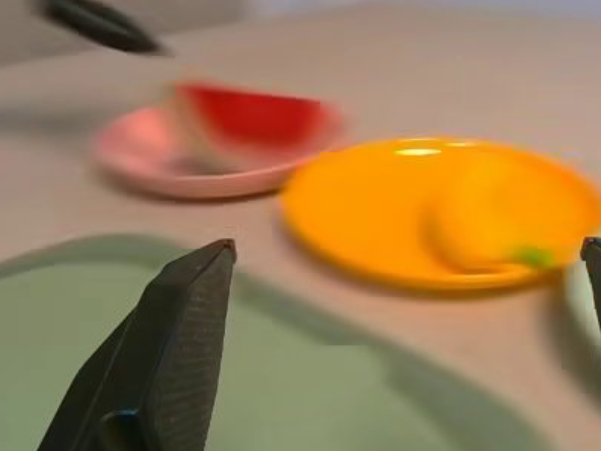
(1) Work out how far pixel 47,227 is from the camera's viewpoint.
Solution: 39.7 centimeters
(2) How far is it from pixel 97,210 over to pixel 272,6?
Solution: 81.6 centimeters
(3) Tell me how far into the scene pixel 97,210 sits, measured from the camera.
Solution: 41.1 centimeters
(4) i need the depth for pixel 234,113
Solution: 45.6 centimeters
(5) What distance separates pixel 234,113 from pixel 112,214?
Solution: 11.9 centimeters
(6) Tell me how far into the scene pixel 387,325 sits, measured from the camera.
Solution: 28.4 centimeters
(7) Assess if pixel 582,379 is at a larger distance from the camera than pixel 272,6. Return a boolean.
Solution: false
